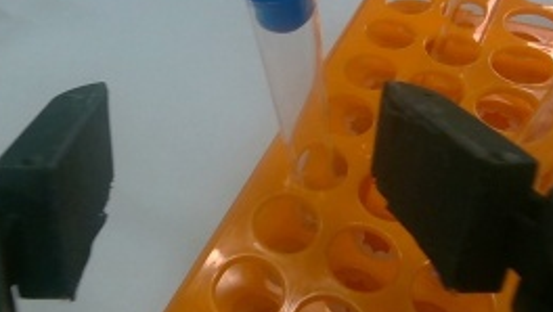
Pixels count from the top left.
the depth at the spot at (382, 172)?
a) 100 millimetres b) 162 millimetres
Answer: a)
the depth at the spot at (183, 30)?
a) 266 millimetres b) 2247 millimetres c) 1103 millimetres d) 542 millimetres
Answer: a)
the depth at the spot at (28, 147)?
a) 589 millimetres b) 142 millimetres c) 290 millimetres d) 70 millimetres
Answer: d)
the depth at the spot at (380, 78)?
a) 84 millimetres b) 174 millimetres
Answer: b)
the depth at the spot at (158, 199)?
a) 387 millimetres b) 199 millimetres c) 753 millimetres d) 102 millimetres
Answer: b)
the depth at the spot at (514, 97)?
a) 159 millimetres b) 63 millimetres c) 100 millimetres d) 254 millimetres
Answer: a)
